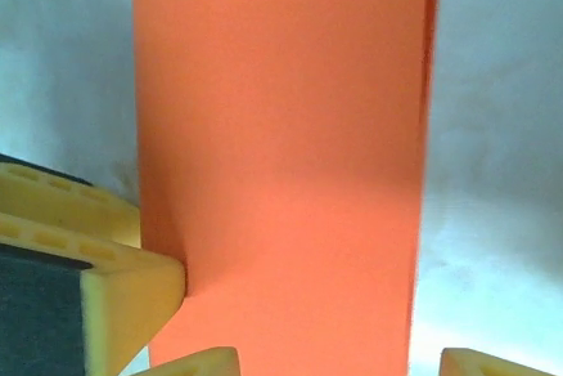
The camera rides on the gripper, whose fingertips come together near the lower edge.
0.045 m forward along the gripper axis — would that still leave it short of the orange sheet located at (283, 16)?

yes

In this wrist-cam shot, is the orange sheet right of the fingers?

no

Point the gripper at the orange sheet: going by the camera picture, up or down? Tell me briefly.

Direction: up.

